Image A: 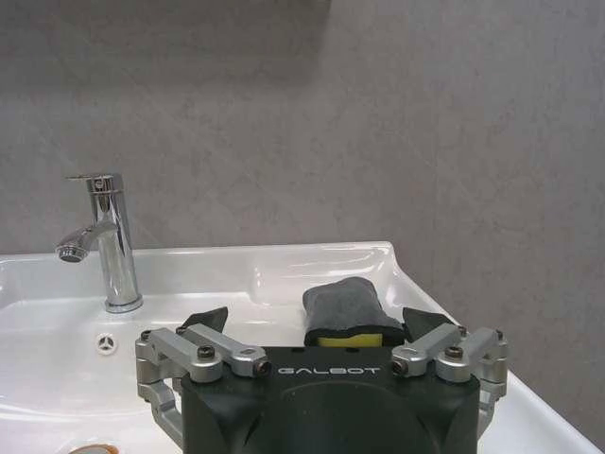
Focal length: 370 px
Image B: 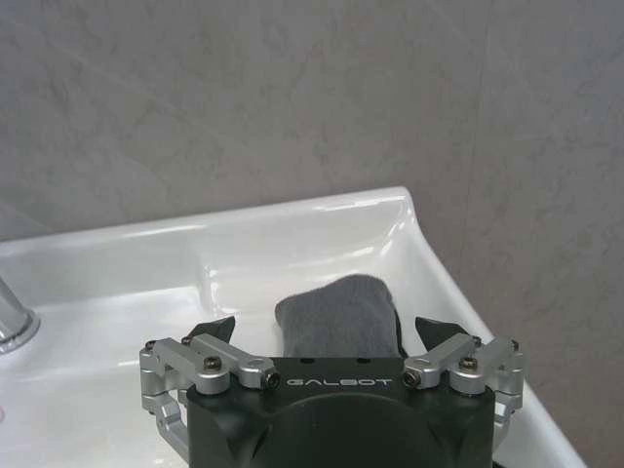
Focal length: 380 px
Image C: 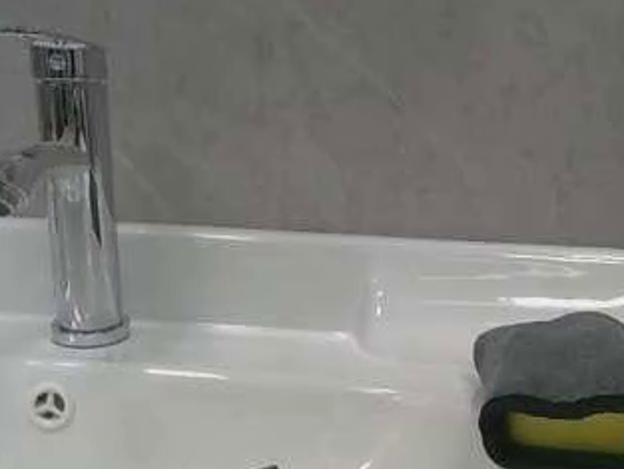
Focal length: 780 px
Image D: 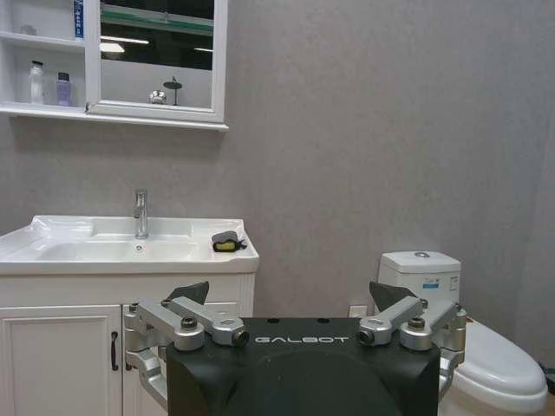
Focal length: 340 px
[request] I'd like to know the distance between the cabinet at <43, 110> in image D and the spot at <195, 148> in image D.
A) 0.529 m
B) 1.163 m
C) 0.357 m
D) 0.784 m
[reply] A) 0.529 m
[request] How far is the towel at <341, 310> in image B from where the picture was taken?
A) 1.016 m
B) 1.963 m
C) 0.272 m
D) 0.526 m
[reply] C) 0.272 m
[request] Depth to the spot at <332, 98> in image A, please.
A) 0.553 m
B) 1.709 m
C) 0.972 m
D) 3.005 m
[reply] A) 0.553 m
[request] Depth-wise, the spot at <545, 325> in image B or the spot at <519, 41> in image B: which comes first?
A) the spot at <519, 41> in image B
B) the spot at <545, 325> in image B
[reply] A) the spot at <519, 41> in image B
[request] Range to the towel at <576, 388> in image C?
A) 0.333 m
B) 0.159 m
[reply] A) 0.333 m
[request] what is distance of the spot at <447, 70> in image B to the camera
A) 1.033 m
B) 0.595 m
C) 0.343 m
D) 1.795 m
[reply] C) 0.343 m
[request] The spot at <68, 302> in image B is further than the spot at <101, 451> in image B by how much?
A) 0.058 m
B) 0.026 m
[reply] A) 0.058 m
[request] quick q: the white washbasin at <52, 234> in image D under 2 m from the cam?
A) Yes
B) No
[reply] A) Yes
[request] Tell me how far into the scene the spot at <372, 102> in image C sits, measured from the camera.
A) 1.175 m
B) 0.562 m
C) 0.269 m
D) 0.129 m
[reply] B) 0.562 m
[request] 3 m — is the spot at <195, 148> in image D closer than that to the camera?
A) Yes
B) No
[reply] A) Yes
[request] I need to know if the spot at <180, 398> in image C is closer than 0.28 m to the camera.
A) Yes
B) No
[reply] B) No
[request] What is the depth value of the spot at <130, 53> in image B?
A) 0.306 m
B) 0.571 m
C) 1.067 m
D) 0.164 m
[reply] A) 0.306 m
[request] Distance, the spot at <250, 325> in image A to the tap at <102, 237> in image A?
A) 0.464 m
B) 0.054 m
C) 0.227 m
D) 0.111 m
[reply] C) 0.227 m
